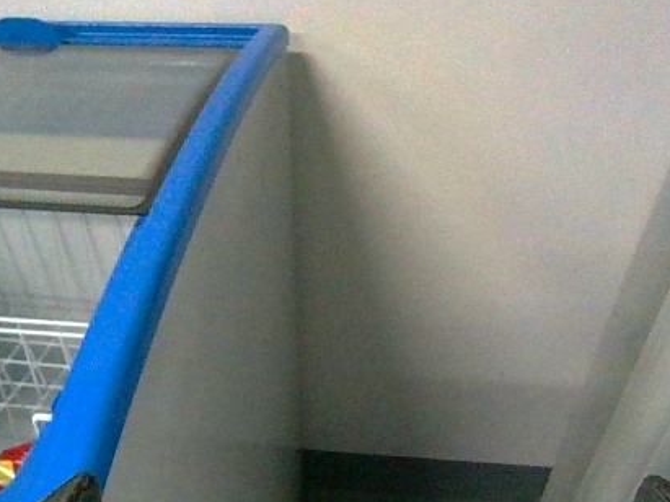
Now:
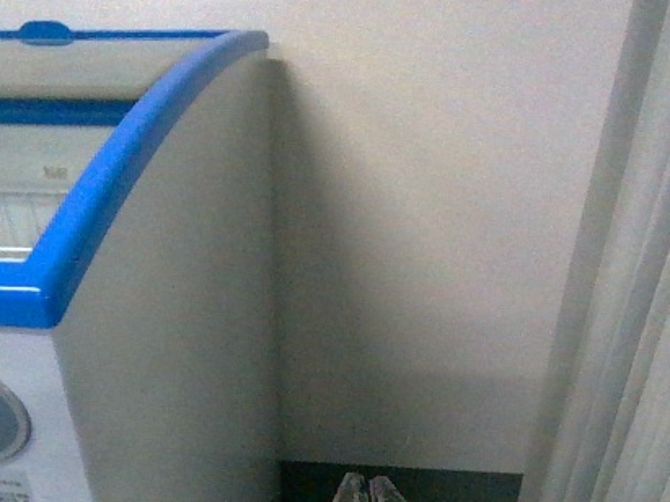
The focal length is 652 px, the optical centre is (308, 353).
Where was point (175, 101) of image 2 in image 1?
[180, 220]
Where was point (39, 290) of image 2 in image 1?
out of view
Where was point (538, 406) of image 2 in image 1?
[573, 409]
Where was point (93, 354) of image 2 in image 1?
out of view
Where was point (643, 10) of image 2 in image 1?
out of view
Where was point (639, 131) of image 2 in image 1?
out of view
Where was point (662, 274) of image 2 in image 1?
out of view
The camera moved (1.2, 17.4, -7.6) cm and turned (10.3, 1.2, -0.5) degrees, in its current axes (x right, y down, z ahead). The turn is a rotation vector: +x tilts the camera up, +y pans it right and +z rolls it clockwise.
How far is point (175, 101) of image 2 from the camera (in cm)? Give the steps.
In image 1: (180, 220)
Lens distortion: small
Without the rotation = (180, 220) rotated by (-10.3, -1.2, 0.5) degrees = (169, 338)
Disparity in y = 338 - 101 = 237 px
Pixels from centre = 338 - 353 = -15 px
Depth = (focal length * move down - pixels from centre * move ahead) / disparity = (652 * 17.4 - (-15) * (-7.6)) / 237 = (11344.8 - 114) / 237 = 11230.8 / 237 = 47.4 cm
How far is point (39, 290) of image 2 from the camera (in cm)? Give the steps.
In image 1: out of view, so can't triangulate
Depth ~ 31.4 cm
